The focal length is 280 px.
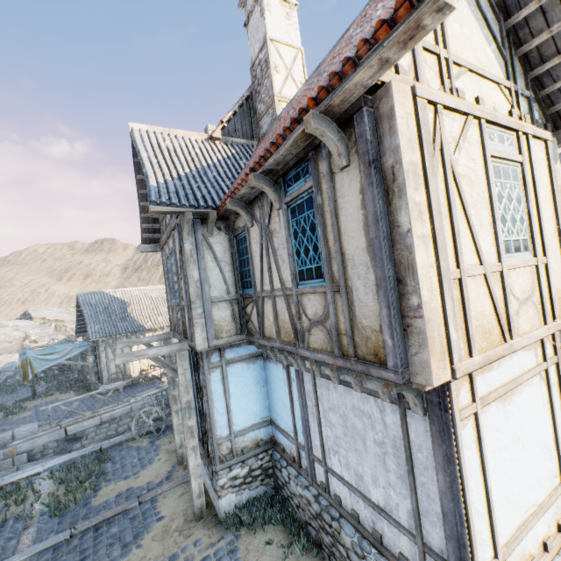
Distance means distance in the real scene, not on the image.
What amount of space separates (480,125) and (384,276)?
2396 mm

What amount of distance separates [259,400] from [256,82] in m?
9.73

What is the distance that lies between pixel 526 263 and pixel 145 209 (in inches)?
371

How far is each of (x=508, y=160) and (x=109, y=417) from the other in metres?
17.5

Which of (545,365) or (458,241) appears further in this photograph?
(545,365)

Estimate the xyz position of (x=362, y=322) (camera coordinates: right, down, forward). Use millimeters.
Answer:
(959, 487, 3281)

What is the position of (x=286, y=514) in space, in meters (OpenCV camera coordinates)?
(0.13, 5.20, 6.21)

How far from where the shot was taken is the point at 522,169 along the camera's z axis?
393 centimetres

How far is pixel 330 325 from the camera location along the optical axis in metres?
3.80

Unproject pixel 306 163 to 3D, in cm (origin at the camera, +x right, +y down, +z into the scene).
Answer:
(36, -163, 391)

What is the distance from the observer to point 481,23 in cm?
396

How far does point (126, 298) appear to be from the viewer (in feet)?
66.9

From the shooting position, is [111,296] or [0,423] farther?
[111,296]

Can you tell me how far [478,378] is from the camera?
3.39 meters

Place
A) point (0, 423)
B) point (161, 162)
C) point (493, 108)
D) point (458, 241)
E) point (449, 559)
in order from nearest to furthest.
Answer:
point (458, 241)
point (449, 559)
point (493, 108)
point (161, 162)
point (0, 423)

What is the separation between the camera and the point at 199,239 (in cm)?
624

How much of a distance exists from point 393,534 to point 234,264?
17.9ft

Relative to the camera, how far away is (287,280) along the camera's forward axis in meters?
4.68

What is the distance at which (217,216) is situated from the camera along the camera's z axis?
6477 mm

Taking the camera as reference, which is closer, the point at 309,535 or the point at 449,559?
the point at 449,559

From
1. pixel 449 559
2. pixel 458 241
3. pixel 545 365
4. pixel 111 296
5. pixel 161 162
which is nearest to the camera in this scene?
pixel 458 241

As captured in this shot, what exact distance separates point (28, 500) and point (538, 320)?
1285cm

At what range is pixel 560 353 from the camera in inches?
176
